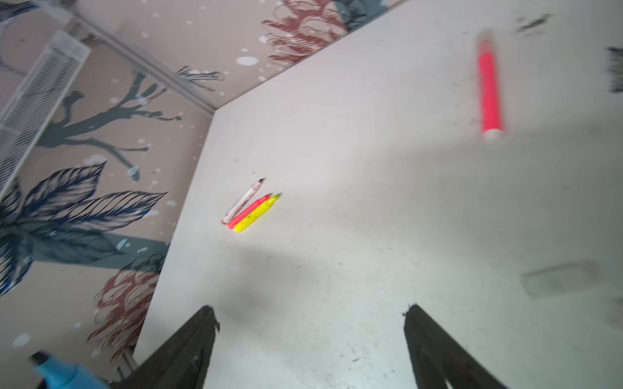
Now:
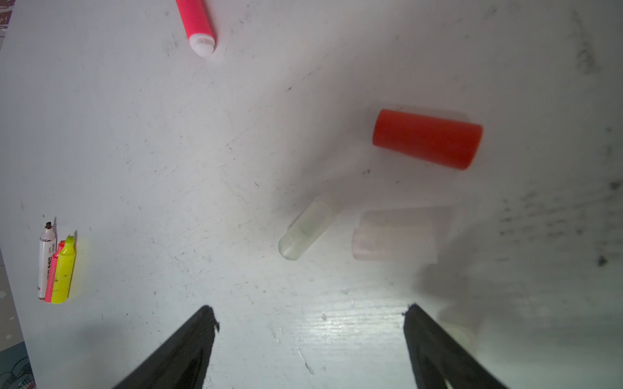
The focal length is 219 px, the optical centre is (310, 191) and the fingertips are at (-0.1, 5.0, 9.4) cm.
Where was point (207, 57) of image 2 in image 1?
[484, 140]
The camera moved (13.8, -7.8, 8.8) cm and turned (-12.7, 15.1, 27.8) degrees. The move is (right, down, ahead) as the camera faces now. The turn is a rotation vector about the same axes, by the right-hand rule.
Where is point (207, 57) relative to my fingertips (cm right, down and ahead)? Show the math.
In image 1: (484, 140)
Lens distortion: small
With the camera's turn undone = (484, 140) rotated by (12.7, -15.1, -27.8) degrees = (369, 36)
Disparity in x = 369 - 207 = 162 px
Pixels from centre = 369 - 310 = 59 px
Depth = (focal length * move right - pixels from centre * move ahead) / disparity = (219 * 13.8 - 59 * 8.8) / 162 = (3022.2 - 519.2) / 162 = 2503 / 162 = 15.5 cm
Right of the camera ≈ -7.3 cm
Down from the camera ≈ -8.9 cm
Offset = (right, down, depth) - fingertips = (-7.3, -8.9, 15.5) - (-0.1, 5.0, 9.4) = (-7.2, -13.9, 6.1) cm
Would the fingertips close on that exact spot? no
